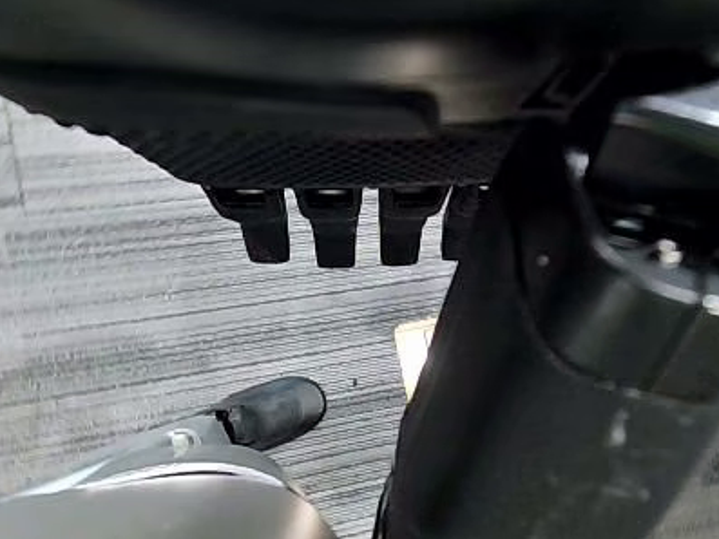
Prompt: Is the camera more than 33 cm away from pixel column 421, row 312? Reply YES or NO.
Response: YES

